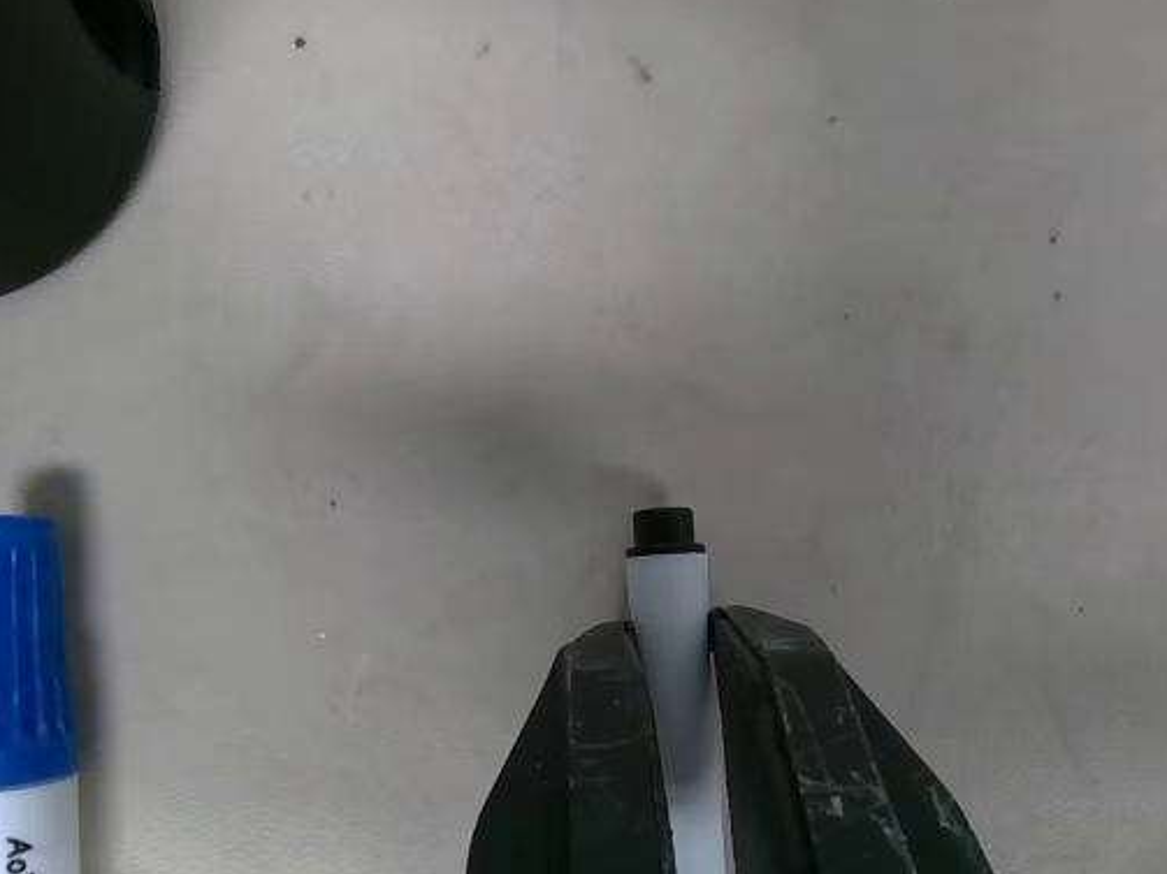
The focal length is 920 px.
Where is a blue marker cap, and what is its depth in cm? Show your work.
Location: (15, 733)
Endpoints: (12, 515), (12, 787)
Size in pixels = 787 - 515 = 272 px
Physical size ~ 3.3 cm
Depth = focal length * physical size / size in pixels = 920 * 3.3 / 272 = 11.2 cm
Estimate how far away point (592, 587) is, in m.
0.112
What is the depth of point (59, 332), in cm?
12.0
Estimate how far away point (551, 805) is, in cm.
6.9
